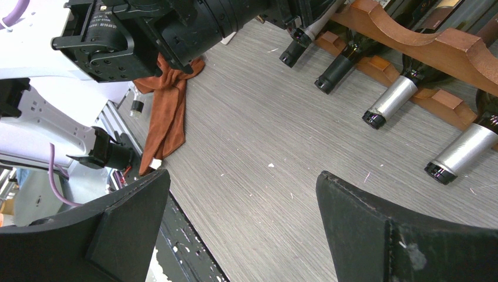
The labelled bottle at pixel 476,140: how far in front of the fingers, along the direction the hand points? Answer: ~8.7 centimetres
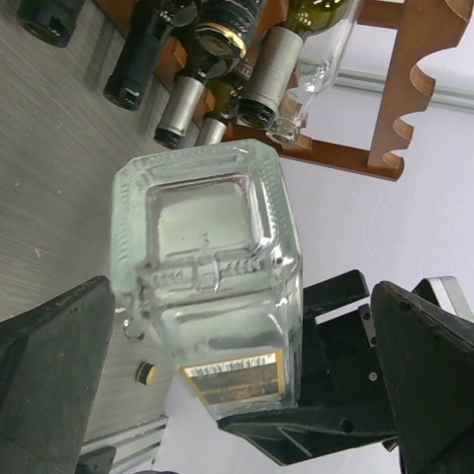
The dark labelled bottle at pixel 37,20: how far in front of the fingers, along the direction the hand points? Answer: ~16.4 centimetres
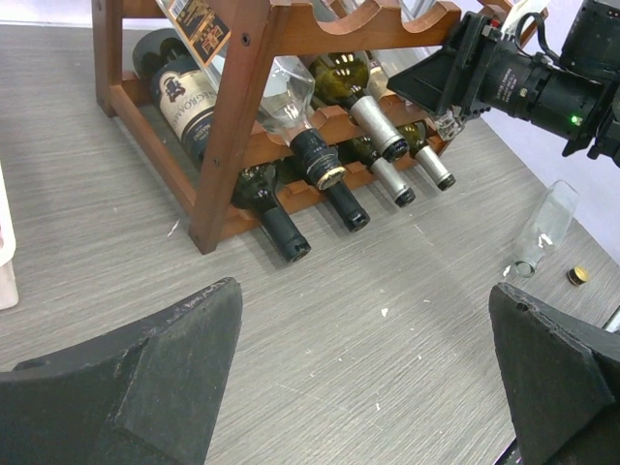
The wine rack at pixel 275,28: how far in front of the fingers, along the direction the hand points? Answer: ~17.6 centimetres
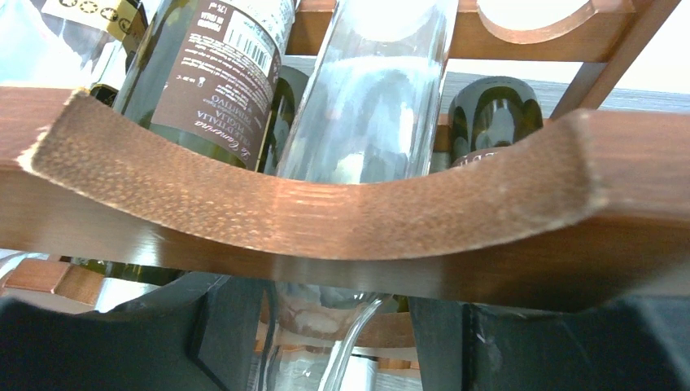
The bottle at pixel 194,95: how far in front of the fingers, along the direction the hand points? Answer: ~5.8 centimetres
